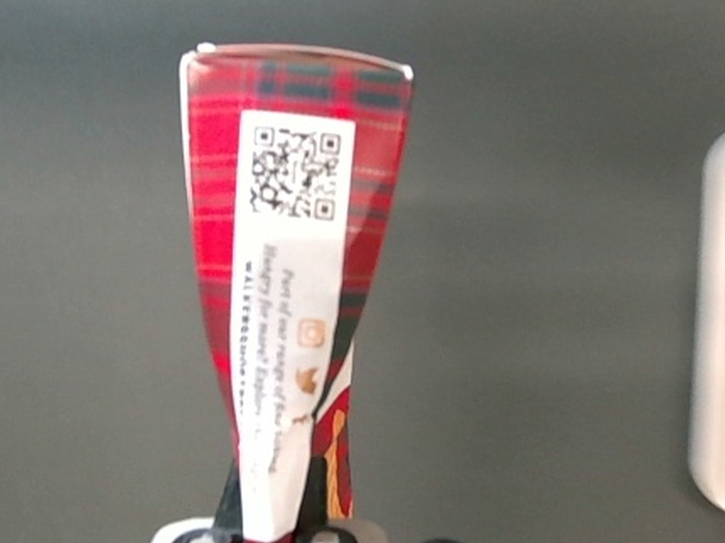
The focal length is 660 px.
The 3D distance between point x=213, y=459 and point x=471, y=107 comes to twelve inches.
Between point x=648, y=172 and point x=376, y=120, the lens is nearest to point x=376, y=120.
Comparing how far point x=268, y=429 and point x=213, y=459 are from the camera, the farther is point x=213, y=459.
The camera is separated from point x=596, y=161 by eighteen inches.
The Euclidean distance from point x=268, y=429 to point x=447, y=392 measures fourteen inches.
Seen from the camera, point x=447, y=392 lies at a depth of eighteen inches.
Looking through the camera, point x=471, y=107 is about seventeen inches away.
